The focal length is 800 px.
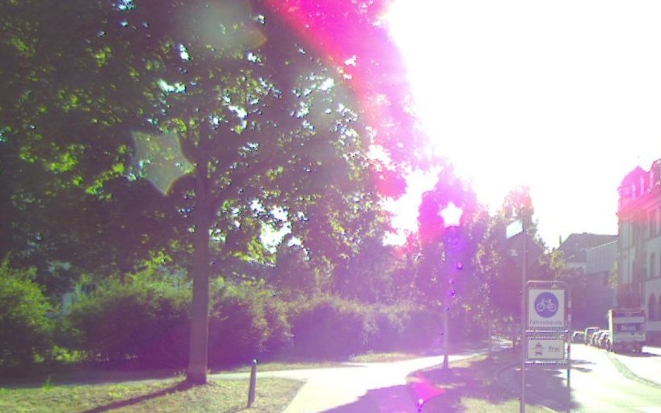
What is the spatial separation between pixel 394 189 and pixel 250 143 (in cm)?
334

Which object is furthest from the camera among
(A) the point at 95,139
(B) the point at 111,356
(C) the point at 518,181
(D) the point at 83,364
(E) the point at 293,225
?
(C) the point at 518,181

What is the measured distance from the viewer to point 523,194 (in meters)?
46.3

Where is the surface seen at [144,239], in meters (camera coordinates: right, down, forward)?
(-3.88, 0.73, 17.73)

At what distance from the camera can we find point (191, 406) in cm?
1182

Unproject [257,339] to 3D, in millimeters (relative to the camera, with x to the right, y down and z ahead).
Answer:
(-2363, 4276, 26769)

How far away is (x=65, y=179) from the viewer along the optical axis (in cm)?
1561

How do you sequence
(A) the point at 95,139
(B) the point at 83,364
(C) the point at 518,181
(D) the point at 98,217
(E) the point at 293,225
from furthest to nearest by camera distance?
1. (C) the point at 518,181
2. (B) the point at 83,364
3. (E) the point at 293,225
4. (D) the point at 98,217
5. (A) the point at 95,139

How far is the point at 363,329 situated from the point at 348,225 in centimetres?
1741

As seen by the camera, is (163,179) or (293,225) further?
(293,225)

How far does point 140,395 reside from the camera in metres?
13.1

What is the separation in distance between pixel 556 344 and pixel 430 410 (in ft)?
7.07

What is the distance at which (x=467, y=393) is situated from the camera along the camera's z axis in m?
15.1

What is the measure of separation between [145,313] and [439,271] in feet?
29.7

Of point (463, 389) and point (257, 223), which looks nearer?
point (463, 389)

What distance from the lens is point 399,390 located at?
50.0 ft

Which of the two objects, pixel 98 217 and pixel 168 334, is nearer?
pixel 98 217

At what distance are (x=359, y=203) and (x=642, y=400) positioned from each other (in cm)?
791

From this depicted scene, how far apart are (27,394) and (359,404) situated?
17.5 feet

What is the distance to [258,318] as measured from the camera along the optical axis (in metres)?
27.5

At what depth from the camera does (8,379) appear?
673 inches

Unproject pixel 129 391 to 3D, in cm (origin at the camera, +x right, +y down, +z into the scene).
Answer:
(-333, 301, 1371)

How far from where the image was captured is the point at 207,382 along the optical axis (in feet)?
50.9
